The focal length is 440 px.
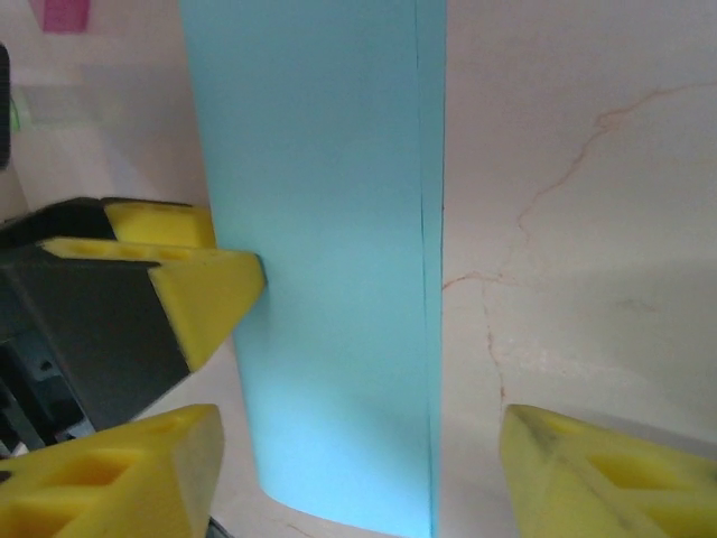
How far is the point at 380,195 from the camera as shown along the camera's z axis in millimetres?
134

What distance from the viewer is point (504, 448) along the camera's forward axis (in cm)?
9.2

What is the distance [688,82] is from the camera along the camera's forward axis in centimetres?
7.8

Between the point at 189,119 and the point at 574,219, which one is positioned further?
the point at 189,119

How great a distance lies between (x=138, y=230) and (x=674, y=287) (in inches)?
7.46

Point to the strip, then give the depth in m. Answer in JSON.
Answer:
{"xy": [326, 281], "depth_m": 0.155}

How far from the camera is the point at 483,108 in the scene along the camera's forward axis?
0.11 m

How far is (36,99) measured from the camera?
40.3cm

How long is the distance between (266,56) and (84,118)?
0.25 meters

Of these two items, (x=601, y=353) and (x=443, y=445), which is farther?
(x=443, y=445)

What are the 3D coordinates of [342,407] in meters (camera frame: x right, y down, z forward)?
(-0.005, 0.054, 0.172)

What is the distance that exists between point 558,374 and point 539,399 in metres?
0.01

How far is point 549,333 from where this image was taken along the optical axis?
0.363 feet

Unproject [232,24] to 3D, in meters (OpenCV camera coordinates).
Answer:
(-0.040, -0.080, 0.143)

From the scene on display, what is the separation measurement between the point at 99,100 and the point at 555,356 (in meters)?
0.31

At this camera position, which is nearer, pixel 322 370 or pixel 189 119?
pixel 322 370

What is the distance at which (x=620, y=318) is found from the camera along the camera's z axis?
0.10 m

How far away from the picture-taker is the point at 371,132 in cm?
13.0
